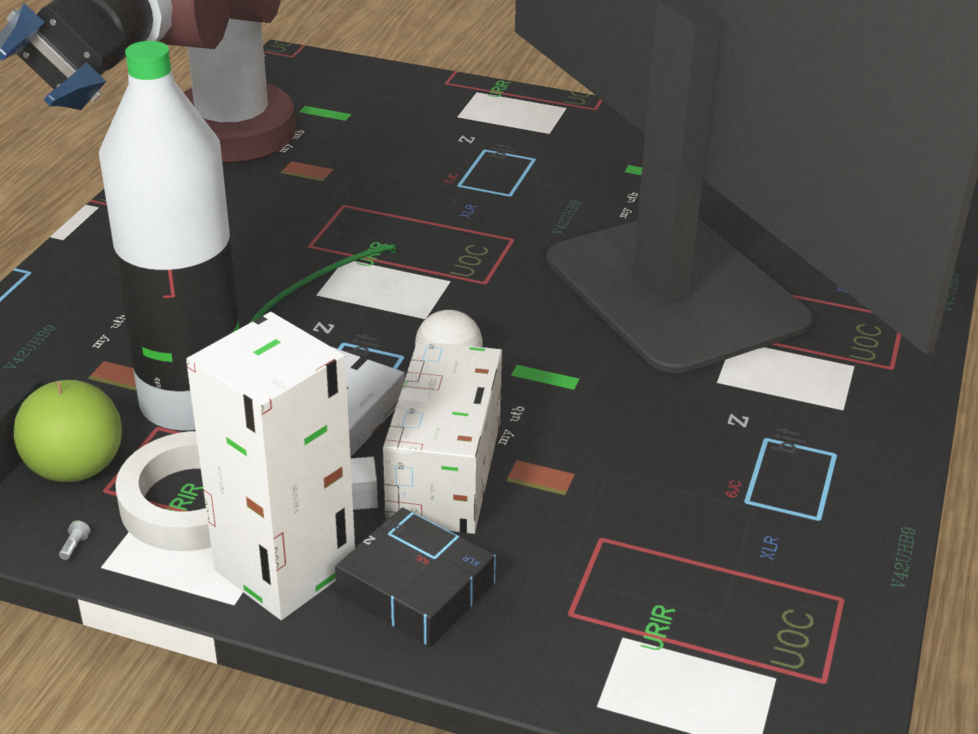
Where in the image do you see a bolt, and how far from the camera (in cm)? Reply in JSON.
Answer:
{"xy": [76, 536], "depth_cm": 107.6}

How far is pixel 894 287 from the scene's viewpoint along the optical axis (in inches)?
42.45

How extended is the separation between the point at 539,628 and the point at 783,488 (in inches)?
9.65

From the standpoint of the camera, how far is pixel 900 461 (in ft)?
3.860

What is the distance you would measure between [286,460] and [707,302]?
51.4cm

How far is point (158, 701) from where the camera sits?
73.78 inches

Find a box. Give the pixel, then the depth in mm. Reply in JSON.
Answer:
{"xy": [443, 435], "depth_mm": 1074}

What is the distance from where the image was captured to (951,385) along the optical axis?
125.7cm

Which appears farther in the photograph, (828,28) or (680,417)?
(680,417)

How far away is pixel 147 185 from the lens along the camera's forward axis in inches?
41.53

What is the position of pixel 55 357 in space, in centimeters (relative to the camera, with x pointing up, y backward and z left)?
(0.8, -126.6, 37.2)

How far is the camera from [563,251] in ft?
4.582

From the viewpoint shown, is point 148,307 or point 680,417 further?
point 680,417

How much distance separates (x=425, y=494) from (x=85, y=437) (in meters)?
0.258

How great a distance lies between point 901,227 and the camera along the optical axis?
1053 millimetres

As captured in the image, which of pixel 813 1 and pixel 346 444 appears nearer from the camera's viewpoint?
pixel 346 444

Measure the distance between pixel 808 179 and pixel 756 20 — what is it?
12.9 cm

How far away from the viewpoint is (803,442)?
46.98 inches

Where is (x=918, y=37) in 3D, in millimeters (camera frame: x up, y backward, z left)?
(220, -985, -287)
